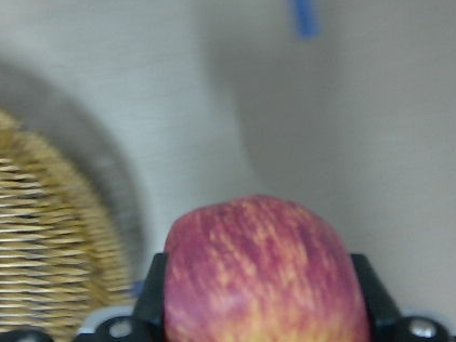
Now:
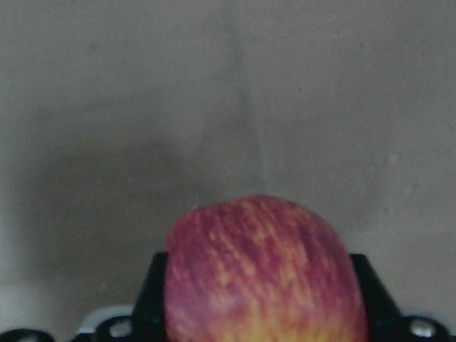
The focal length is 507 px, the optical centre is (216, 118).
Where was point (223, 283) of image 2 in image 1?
moved
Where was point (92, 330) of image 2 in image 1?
on the gripper
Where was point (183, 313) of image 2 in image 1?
moved
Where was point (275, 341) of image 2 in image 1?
moved
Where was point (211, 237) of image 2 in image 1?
moved
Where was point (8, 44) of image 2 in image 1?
out of view
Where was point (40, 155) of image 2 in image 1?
out of view
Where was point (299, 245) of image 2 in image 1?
moved
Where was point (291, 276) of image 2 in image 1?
moved
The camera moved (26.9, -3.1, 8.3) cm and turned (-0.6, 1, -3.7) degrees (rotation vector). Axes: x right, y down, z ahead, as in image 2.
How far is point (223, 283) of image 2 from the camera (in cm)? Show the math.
Same point in image 1: it moved, so can't triangulate
Depth by eye ≈ 11.8 cm
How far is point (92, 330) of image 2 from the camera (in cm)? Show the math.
Same point in image 1: it moves with the camera, so can't triangulate
Depth by eye ≈ 11.1 cm
